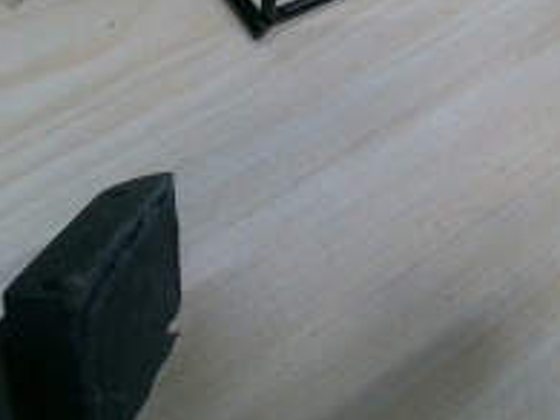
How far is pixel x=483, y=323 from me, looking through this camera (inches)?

4.8 inches

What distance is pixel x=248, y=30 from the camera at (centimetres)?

14.8 centimetres

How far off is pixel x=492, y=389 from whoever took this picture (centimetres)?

11.7 centimetres

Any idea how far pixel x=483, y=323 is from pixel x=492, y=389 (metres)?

0.013 metres

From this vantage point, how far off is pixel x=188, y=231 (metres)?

0.128 metres

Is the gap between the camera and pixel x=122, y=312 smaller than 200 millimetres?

yes

